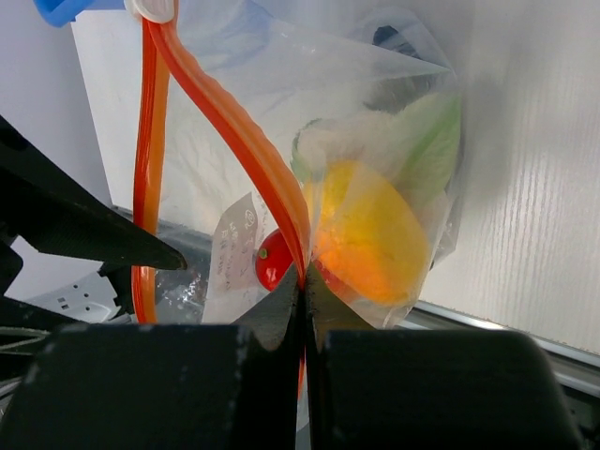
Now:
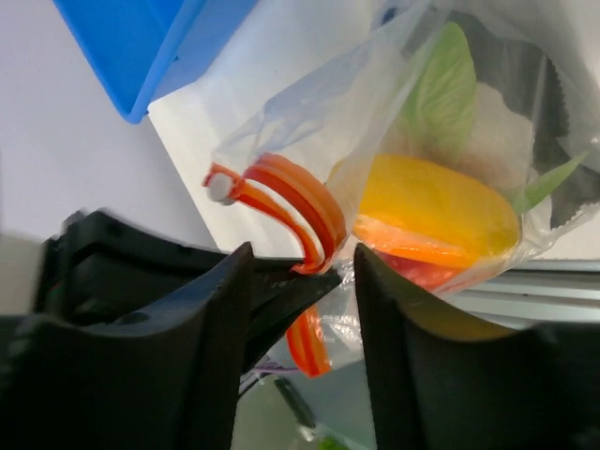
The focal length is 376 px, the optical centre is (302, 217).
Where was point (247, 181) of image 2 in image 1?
moved
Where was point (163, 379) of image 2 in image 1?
on the gripper
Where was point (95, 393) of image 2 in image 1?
on the gripper
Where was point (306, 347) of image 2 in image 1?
moved
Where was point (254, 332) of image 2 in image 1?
moved
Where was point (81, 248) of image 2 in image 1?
moved
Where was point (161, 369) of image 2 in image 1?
on the gripper
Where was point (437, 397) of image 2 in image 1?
on the gripper
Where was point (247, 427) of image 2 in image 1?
hidden
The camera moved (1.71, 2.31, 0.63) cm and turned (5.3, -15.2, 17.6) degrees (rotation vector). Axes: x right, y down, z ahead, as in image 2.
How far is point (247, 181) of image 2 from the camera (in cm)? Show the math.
Same point in image 1: it moved, so can't triangulate
Depth ≈ 18.1 cm
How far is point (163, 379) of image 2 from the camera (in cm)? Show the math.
Same point in image 1: it moves with the camera, so can't triangulate
Depth ≈ 6.2 cm
